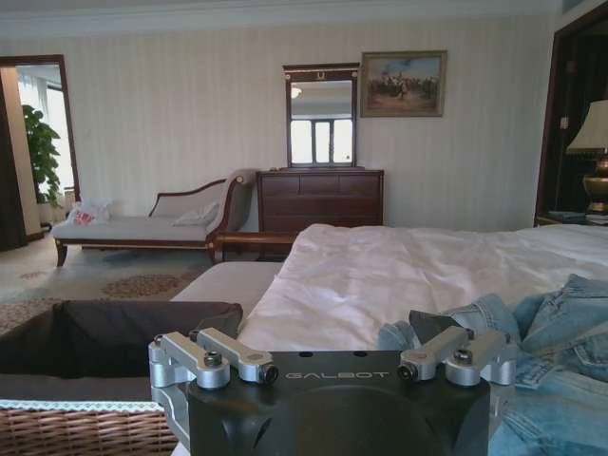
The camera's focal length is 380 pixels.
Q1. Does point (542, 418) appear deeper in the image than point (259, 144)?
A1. No.

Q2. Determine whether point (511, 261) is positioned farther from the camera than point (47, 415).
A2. Yes.

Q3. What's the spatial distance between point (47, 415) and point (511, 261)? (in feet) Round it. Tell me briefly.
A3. Best guess: 5ft.

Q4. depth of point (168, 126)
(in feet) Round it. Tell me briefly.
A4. The camera is 13ft from point (168, 126).

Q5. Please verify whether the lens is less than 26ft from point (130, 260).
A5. Yes.

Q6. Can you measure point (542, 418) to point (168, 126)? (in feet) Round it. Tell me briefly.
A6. Best guess: 14ft.

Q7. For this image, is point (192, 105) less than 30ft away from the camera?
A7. Yes.

